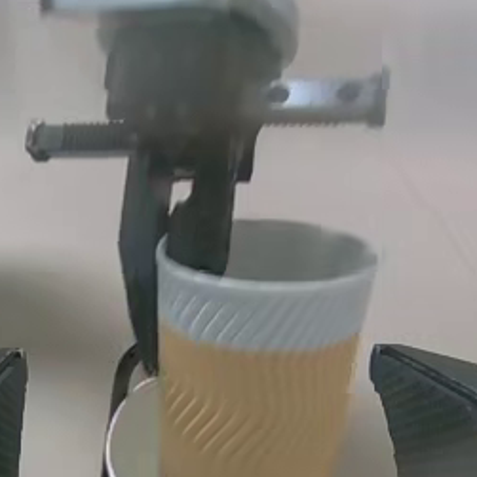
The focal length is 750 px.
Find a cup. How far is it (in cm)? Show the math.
Position in the image: (259, 341)
Endpoints: (160, 370), (352, 370)
Size in pixels = 352 − 160 = 192 px
Physical size ≈ 5.6 cm
Distance from the camera = focal length × physical size ÷ size in pixels = 750 × 5.6 ÷ 192 = 21.9 cm
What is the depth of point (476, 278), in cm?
47.8
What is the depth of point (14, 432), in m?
0.094
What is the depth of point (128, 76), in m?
0.209
